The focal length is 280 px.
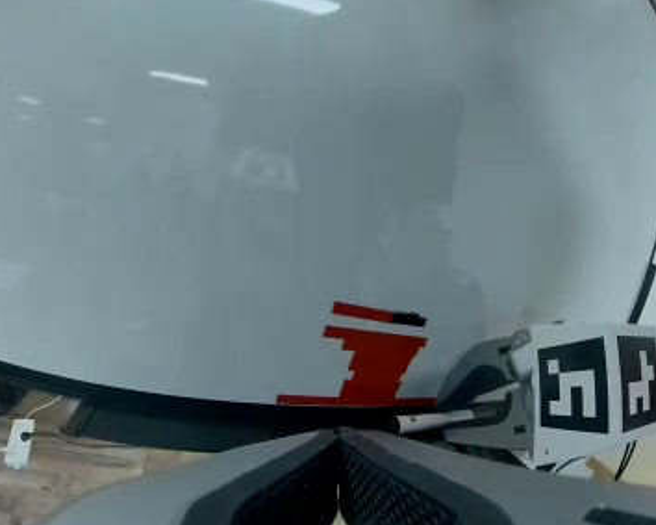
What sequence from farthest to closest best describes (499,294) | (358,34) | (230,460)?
1. (499,294)
2. (358,34)
3. (230,460)

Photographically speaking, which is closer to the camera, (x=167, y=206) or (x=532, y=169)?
(x=167, y=206)

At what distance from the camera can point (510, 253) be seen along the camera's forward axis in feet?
0.843

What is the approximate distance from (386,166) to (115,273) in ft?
0.671

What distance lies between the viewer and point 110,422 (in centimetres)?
16.2

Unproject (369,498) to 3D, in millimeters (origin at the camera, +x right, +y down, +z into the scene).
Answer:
(13, 72, 68)

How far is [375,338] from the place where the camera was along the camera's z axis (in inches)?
9.15

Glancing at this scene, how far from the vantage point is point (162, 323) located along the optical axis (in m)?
0.178

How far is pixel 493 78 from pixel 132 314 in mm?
349

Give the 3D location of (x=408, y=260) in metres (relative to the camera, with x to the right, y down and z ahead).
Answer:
(0.066, -0.002, 0.223)

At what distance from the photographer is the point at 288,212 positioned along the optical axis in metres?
0.187

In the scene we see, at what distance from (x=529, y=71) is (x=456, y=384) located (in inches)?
12.53

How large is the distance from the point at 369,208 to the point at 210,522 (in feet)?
0.639

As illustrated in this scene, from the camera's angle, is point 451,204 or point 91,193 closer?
point 91,193

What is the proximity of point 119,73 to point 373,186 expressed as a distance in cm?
18.6

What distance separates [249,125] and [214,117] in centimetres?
2.2

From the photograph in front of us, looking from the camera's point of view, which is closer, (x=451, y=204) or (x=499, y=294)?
(x=451, y=204)

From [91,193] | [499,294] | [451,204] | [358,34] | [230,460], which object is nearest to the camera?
[230,460]

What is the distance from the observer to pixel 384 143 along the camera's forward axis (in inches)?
7.62

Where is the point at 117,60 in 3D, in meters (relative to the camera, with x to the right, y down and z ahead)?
(-0.129, -0.130, 0.130)

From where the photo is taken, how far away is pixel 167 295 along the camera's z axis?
0.576 ft

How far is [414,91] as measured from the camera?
0.622 feet

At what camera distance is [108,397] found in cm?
17.2
